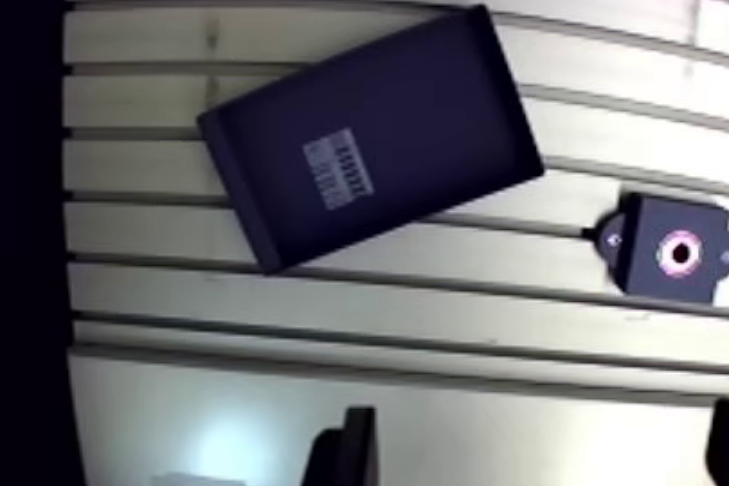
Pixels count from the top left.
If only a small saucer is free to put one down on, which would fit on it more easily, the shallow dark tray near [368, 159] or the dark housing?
The dark housing
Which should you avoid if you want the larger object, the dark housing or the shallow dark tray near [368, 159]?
The dark housing
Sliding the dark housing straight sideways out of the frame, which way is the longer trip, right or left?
Left
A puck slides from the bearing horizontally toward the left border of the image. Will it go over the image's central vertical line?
Yes
